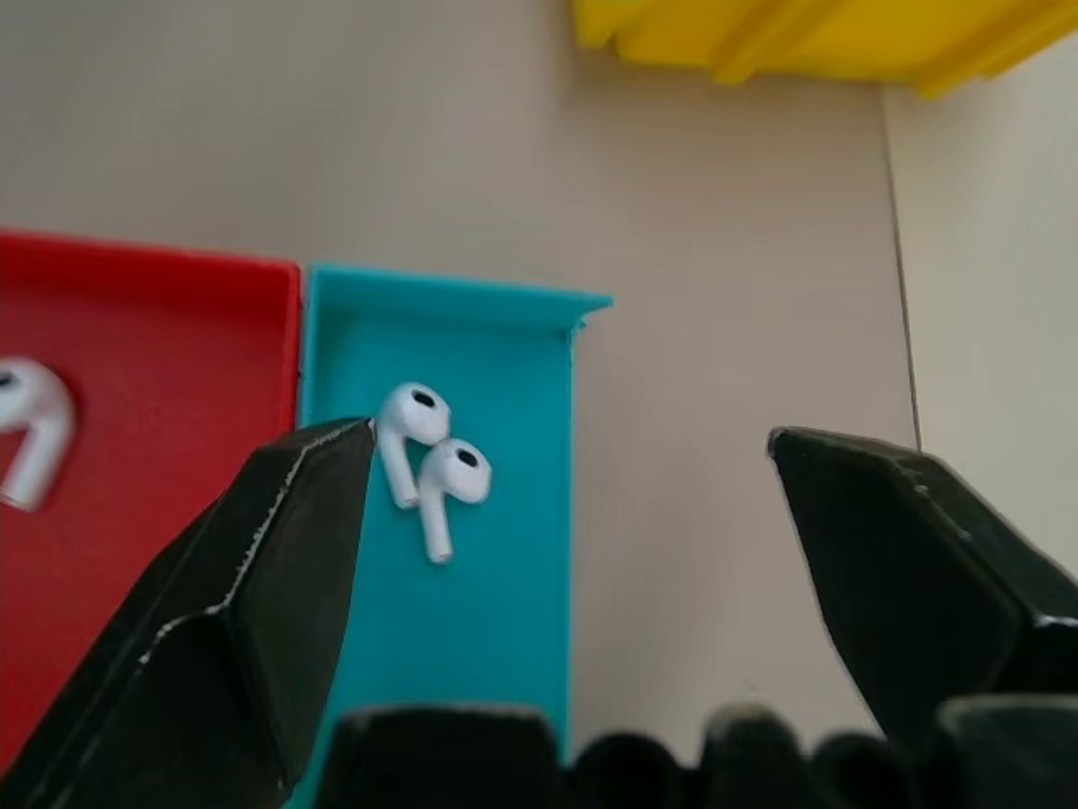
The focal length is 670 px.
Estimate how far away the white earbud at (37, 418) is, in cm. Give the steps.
Real size ≈ 3.4 cm
Edges: (37, 363), (37, 508)
Size in the image = 508 - 363 = 145 px
Depth = focal length * real size / size in the image = 670 * 3.4 / 145 = 15.7 cm
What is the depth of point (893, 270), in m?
0.244
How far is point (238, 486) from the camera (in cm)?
7.1
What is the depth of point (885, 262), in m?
0.243
